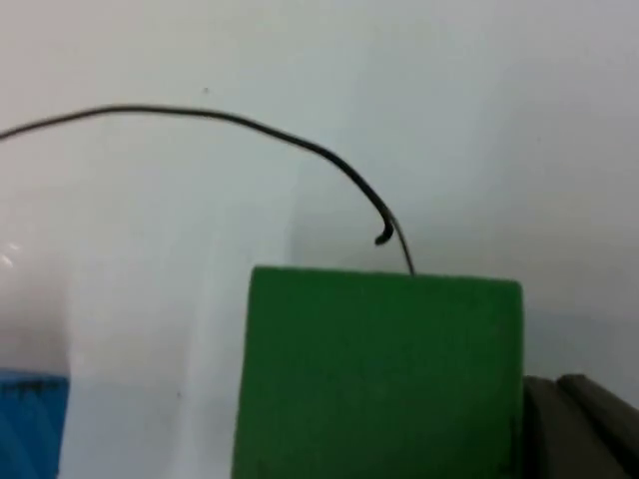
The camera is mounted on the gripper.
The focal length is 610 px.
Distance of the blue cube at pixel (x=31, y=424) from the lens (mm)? 156 millimetres.
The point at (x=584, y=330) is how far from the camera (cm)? 15.5 centimetres.
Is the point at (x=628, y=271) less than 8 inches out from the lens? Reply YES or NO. YES.
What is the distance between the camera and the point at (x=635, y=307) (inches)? 6.1 inches.
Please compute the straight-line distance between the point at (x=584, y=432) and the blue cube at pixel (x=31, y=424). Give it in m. 0.130 metres.
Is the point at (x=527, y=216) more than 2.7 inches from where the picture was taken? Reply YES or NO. YES.
